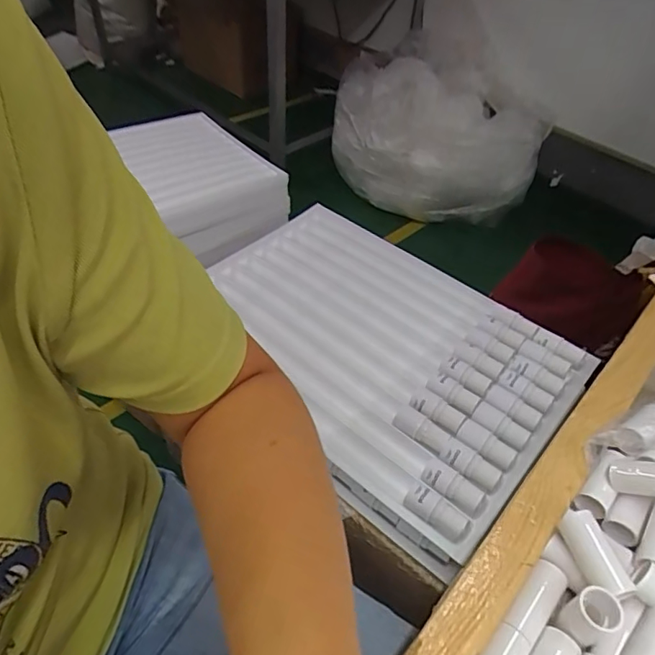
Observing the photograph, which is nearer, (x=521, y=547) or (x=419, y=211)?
(x=521, y=547)

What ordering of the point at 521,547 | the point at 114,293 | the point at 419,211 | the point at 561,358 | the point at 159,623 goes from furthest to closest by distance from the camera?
the point at 419,211 > the point at 561,358 > the point at 159,623 > the point at 521,547 > the point at 114,293

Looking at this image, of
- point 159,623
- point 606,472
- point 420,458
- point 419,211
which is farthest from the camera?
point 419,211

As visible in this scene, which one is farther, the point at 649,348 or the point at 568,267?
the point at 568,267

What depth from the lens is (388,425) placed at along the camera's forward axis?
1.697ft

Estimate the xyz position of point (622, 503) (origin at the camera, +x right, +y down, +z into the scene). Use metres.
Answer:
(0.192, 0.114, 0.326)

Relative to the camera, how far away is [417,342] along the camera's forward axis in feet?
1.970

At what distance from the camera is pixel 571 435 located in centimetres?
34.8

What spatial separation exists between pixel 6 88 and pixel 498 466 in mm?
464

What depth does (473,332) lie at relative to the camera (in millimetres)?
600

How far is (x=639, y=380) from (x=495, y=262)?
126.8 cm

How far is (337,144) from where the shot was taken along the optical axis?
66.95 inches

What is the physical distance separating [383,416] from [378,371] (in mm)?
60

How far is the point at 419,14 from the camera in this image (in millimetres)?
2229

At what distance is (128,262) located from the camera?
0.235 meters

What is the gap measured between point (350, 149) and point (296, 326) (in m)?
1.195

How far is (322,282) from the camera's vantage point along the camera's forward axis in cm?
67.0

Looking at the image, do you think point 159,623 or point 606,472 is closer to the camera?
point 606,472

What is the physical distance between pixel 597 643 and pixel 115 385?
288 mm

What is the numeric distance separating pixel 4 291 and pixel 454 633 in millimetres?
270

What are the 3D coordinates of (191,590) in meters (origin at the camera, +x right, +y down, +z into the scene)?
(-0.107, 0.207, 0.395)

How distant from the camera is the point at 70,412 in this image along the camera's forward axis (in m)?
0.255

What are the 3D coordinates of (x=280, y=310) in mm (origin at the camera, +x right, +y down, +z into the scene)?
(-59, -21, 631)
